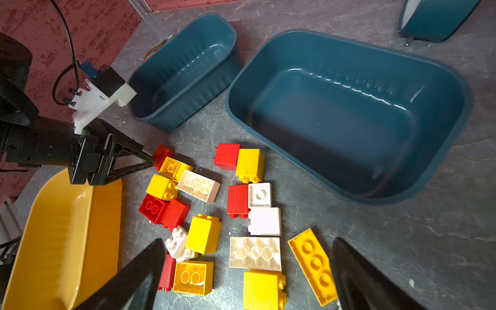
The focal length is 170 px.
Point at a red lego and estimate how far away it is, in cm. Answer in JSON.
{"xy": [226, 151], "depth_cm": 26.8}
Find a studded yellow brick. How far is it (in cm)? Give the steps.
Location: (162, 187)
Edge pixels: (150, 182), (177, 194)
Size in pixels = sqrt((177 - 150)**2 + (194 - 182)**2) = 30 px
Actual size ~ 5.0 cm
Distance = focal length * actual size / size in pixels = 170 * 5.0 / 30 = 28.3 cm
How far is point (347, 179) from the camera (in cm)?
22.1
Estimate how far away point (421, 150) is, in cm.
18.5
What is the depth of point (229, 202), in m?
0.253
